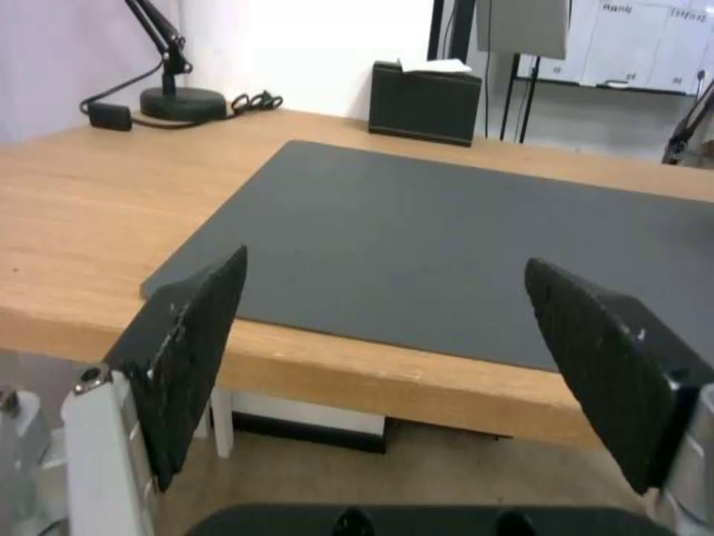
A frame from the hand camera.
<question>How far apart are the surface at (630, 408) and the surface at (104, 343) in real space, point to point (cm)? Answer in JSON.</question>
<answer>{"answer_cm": 25.7}</answer>
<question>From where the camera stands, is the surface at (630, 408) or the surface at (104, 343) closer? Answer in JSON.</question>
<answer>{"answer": "surface at (630, 408)"}</answer>
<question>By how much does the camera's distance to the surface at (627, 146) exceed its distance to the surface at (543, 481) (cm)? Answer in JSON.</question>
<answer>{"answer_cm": 158.5}</answer>
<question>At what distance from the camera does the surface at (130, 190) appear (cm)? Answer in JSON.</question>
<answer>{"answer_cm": 36.2}</answer>
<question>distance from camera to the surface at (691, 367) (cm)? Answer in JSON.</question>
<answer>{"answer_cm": 7.4}</answer>
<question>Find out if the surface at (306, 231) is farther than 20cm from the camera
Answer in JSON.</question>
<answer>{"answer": true}</answer>
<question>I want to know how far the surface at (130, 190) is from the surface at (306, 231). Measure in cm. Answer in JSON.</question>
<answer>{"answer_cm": 18.9}</answer>
